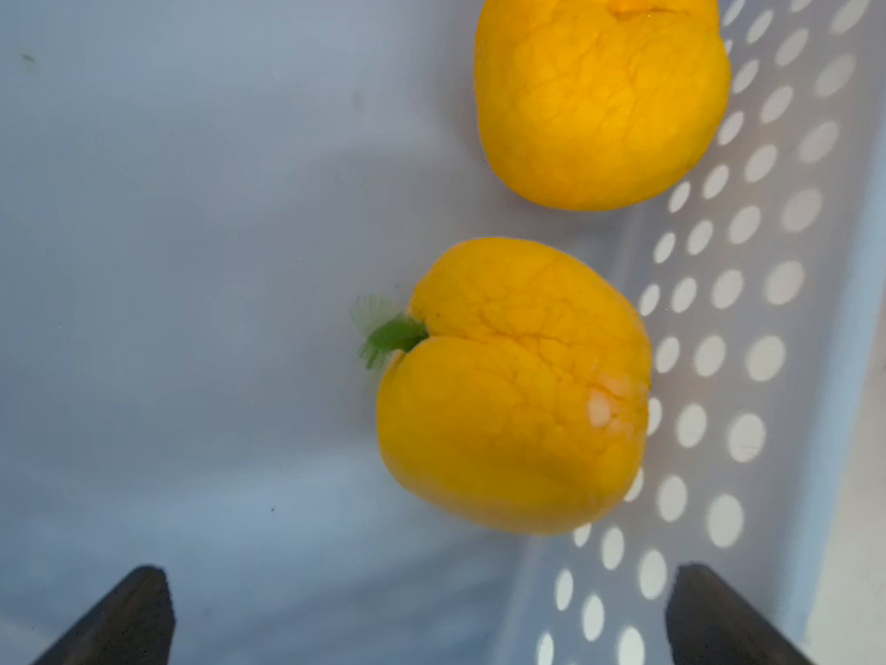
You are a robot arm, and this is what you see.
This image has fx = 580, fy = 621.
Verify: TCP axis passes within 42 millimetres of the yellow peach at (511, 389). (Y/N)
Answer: Y
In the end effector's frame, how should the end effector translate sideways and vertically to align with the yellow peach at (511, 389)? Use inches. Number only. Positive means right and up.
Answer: 0.7, 0.8
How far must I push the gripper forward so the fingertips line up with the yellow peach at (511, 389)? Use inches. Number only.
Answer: 1.0
